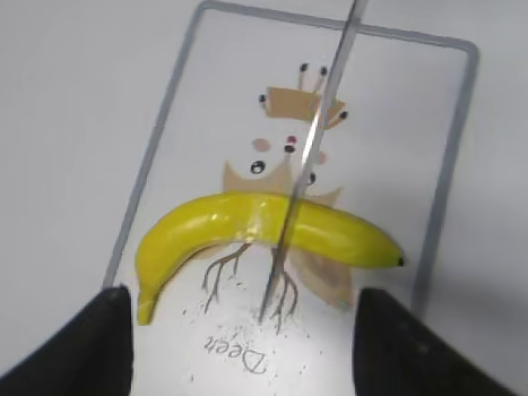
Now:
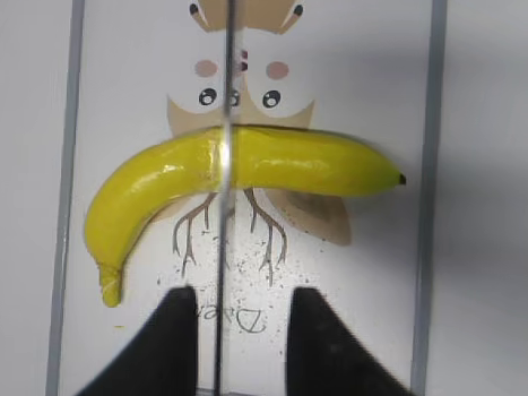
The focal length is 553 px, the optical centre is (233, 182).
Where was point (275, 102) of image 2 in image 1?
[310, 182]
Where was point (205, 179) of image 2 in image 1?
[243, 230]
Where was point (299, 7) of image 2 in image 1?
[344, 113]
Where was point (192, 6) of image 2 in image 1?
[262, 96]
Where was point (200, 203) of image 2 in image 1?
[234, 251]
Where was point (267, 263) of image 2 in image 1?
[278, 313]
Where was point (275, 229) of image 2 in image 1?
[290, 286]
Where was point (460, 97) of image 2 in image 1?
[463, 209]
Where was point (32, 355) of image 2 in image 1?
hidden
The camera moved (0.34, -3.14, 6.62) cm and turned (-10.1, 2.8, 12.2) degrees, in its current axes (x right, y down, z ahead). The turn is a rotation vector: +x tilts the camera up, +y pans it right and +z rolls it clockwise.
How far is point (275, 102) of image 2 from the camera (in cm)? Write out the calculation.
Same point in image 1: (310, 182)
Lens distortion: small
With the camera's turn undone = (310, 182) rotated by (10.1, -2.8, -12.2) degrees = (272, 71)
Shift in y = 71 - 102 = -31 px
Pixels from centre = 71 - 182 = -111 px
Depth = (focal length * move down - pixels from centre * move ahead) / shift = (553 * (-3.14) - (-111) * 6.62) / (-31) = (-1736.42 - (-734.82)) / (-31) = -1001.6 / (-31) = 32.3 cm
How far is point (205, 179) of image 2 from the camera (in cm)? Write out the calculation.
Same point in image 1: (243, 230)
Lens distortion: small
With the camera's turn undone = (243, 230) rotated by (10.1, -2.8, -12.2) degrees = (216, 133)
Shift in y = 133 - 179 = -46 px
Pixels from centre = 133 - 182 = -49 px
Depth = (focal length * move down - pixels from centre * move ahead) / shift = (553 * (-3.14) - (-49) * 6.62) / (-46) = (-1736.42 - (-324.38)) / (-46) = -1412.04 / (-46) = 30.7 cm
